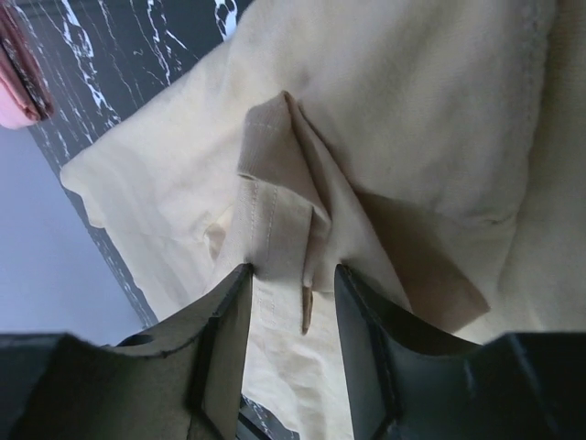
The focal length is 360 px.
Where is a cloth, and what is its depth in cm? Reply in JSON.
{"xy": [391, 174], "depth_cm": 11.1}
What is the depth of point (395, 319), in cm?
8.7
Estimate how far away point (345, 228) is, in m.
0.125
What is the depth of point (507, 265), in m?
0.115
